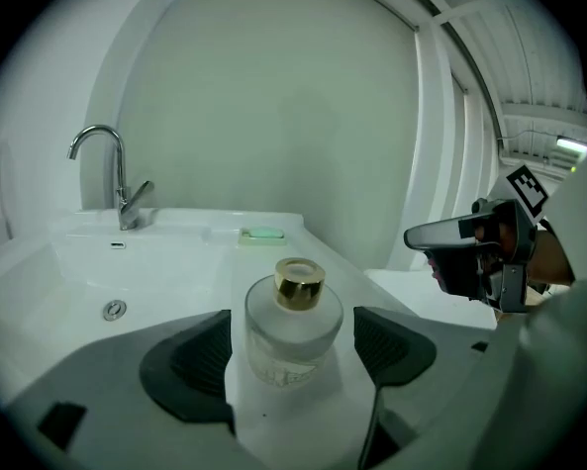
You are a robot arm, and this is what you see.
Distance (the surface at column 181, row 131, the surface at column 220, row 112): 15.5 cm
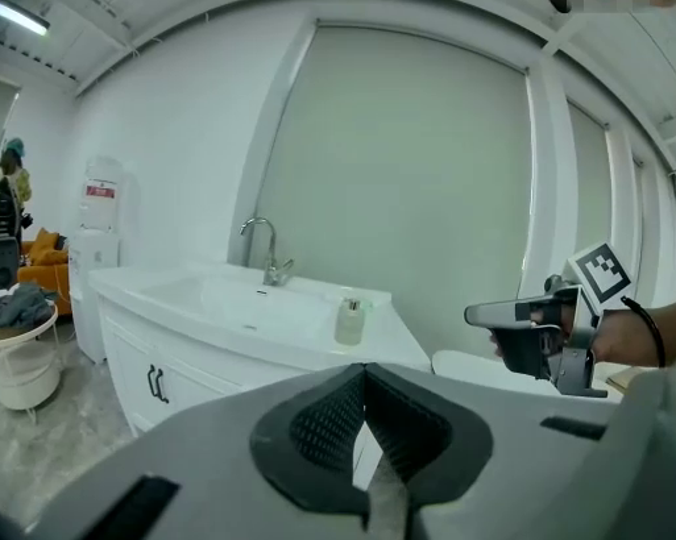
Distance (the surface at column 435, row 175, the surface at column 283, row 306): 96.9 cm
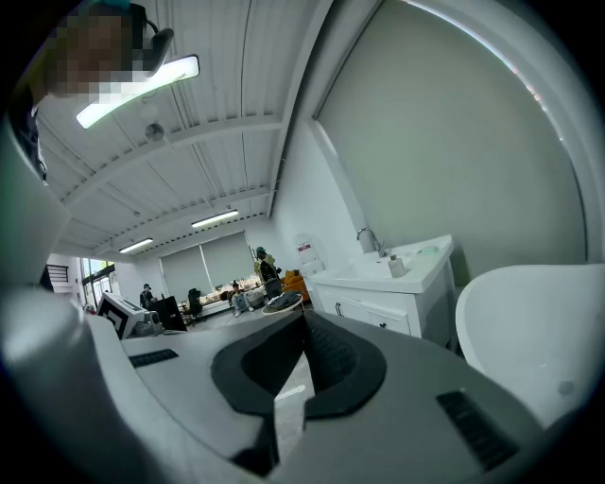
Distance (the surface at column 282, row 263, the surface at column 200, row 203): 296.3 cm
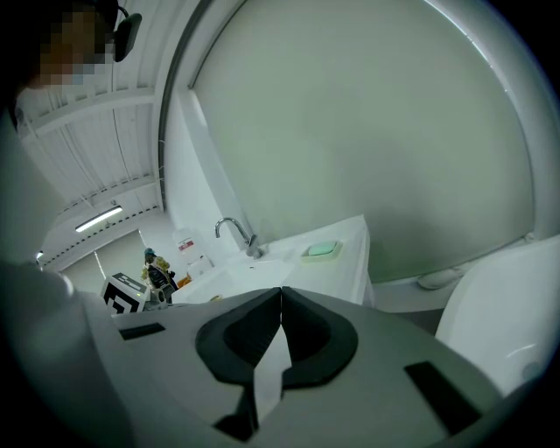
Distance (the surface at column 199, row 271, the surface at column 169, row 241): 293.3 cm
